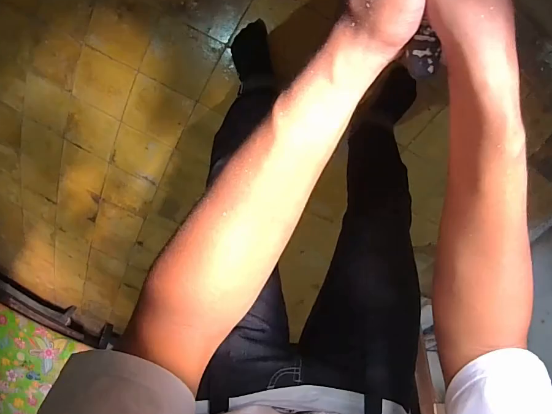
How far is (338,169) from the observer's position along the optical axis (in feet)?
4.114

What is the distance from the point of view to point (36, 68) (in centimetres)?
99.9

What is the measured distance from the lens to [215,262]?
24.5cm

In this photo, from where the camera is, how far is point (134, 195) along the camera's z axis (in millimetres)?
1324

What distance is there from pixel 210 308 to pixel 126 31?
929 millimetres

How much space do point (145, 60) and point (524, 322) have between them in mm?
1054

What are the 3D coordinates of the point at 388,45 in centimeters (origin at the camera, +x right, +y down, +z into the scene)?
(6.2, -8.9, 18.8)

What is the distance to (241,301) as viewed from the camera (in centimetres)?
28.0

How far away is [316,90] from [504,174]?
4.90 inches

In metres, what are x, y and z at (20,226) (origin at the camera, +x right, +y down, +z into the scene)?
(-1.318, 0.150, 1.622)

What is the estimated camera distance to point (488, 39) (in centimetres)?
15.9

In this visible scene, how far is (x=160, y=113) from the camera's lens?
1.083 meters

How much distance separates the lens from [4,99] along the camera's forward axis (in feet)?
3.603

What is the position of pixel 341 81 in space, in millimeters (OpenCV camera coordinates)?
(37, -72, 207)

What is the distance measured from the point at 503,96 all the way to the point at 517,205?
0.249 feet

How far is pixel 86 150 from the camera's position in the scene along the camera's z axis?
1.209 m
